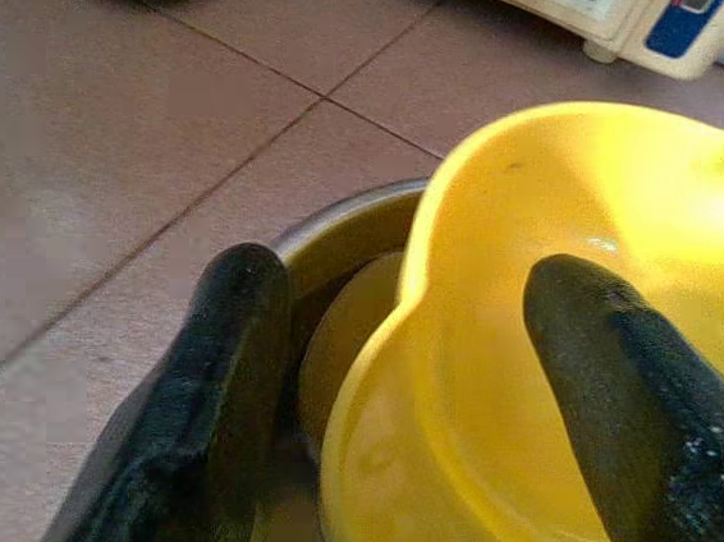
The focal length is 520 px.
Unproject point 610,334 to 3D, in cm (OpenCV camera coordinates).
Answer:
(3.6, 0.9, 7.4)

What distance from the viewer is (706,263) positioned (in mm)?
140

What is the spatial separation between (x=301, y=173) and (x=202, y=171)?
3.4 cm

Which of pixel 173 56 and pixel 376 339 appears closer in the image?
pixel 376 339

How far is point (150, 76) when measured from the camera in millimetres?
201

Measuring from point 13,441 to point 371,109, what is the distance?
0.166m

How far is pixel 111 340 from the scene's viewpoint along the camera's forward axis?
14.0 cm

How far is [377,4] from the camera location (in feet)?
0.853

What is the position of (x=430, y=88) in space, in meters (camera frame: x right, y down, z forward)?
(0.031, -0.083, 0.230)

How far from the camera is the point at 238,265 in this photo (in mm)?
91

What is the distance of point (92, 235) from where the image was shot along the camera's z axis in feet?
0.515

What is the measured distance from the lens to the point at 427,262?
98 millimetres

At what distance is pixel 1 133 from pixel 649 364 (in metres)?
0.198

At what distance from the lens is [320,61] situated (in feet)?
0.743

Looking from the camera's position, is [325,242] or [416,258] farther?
[325,242]

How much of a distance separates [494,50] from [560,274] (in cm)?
20.0

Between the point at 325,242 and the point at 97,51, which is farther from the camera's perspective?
the point at 97,51
